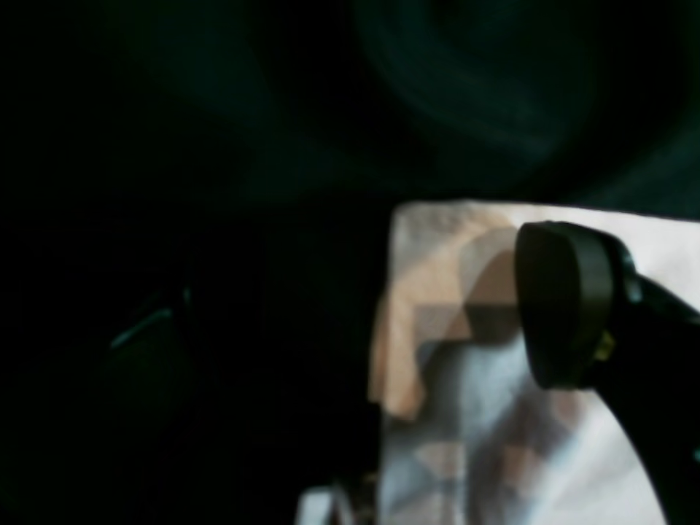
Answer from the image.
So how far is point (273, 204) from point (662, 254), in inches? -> 5.0 inches
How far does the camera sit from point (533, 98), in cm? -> 12.2 centimetres
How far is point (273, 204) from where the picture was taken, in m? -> 0.132 metres
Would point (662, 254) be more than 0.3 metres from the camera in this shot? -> no
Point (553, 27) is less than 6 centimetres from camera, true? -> no
